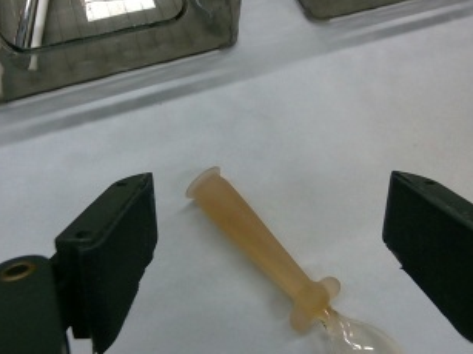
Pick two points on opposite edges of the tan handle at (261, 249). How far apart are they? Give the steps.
True size ≈ 8.2 cm
Opposite edges: (193, 182), (323, 311)
Apparent size = √((323 − 193)² + (311 − 182)²) = 183 px
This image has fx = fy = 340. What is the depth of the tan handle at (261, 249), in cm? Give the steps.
Depth = focal length × true size ÷ apparent size = 340 × 8.2 ÷ 183 = 15.2 cm
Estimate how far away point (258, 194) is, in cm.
17.2
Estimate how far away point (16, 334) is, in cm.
4.8
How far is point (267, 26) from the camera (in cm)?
21.8
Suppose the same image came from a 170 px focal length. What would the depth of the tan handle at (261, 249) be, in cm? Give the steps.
Depth = focal length × true size ÷ apparent size = 170 × 8.2 ÷ 183 = 7.6 cm
